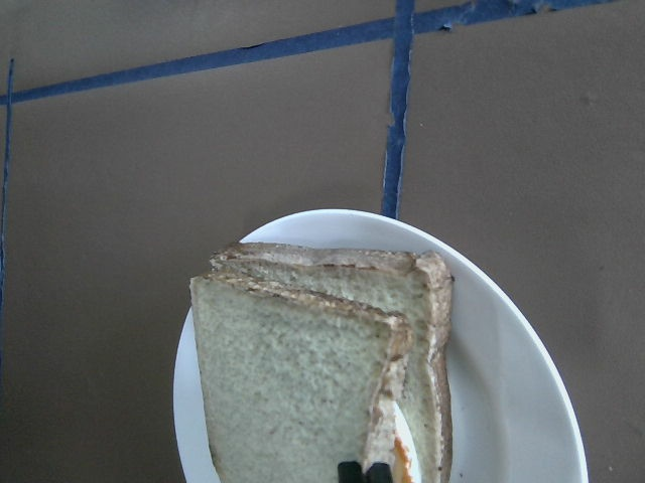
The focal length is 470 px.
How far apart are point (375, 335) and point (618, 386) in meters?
0.101

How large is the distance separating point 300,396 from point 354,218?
76 millimetres

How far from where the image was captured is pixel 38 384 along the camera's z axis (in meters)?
0.407

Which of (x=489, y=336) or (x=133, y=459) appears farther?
(x=133, y=459)

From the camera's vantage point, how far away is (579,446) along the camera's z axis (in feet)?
0.504

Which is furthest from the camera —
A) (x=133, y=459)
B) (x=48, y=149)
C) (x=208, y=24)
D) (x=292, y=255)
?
(x=48, y=149)

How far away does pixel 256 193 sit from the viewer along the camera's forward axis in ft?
0.900

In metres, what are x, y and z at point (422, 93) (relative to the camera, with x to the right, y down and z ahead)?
(0.047, -0.069, 0.219)

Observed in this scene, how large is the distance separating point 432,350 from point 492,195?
74 mm

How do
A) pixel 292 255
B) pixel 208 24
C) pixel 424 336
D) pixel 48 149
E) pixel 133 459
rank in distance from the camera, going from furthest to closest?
pixel 48 149 > pixel 133 459 > pixel 208 24 > pixel 292 255 > pixel 424 336

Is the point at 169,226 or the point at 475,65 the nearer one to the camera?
the point at 475,65

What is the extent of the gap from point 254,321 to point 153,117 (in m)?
0.212

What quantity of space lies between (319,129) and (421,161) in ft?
0.203

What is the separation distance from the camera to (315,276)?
0.630 ft

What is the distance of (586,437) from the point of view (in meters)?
0.180

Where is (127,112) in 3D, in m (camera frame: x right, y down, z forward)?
(-0.145, -0.095, 0.345)

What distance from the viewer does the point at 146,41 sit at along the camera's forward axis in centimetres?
33.4

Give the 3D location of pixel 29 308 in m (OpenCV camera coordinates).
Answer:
(-0.265, 0.062, 0.419)

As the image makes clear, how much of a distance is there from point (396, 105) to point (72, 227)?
0.294 metres

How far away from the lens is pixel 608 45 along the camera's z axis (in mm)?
179

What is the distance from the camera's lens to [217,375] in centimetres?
19.3

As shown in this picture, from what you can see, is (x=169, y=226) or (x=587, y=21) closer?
(x=587, y=21)

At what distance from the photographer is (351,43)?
0.241 metres
